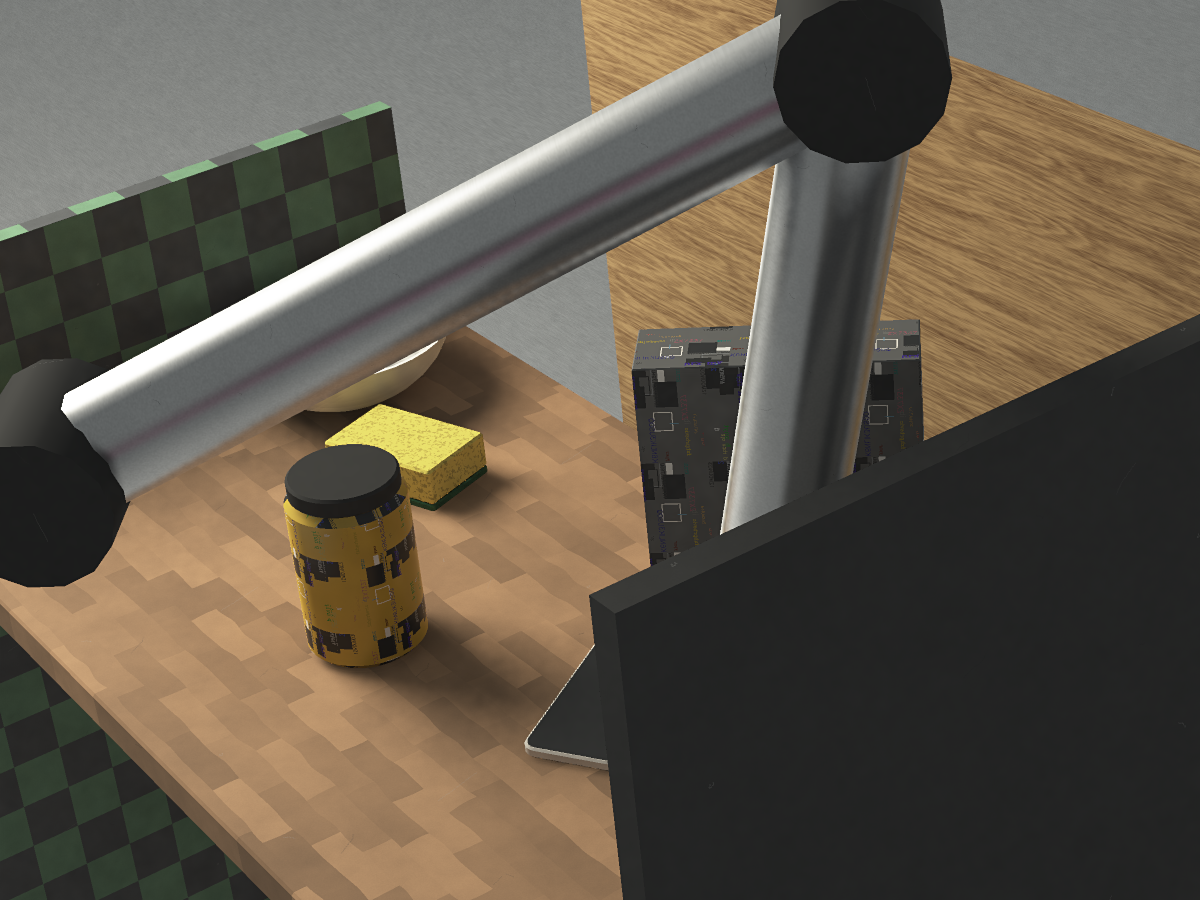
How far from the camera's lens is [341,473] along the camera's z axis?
1876 millimetres

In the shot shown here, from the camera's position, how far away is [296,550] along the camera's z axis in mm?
1882

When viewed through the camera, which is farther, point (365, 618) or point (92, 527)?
point (365, 618)

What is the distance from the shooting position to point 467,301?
133.5 cm

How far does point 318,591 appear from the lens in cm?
188.4

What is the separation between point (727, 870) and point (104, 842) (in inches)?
52.79

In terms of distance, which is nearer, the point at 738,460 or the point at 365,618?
the point at 738,460

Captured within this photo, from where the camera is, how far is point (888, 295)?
7.308 ft

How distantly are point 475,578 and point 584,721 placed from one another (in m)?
0.22

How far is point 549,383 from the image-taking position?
7.425 ft

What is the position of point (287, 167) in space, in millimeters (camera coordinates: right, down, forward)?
(-273, -247, 2327)

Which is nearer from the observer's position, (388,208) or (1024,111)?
(1024,111)

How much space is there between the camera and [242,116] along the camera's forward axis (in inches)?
198.01

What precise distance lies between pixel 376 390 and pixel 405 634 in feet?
1.14

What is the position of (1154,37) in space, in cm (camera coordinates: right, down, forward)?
(103.2, -76.8, 495.3)

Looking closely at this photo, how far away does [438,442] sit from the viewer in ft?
6.95

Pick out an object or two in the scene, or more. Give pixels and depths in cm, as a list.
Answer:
- jar [355,555]: 186.1 cm

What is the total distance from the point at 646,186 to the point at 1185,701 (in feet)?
1.34
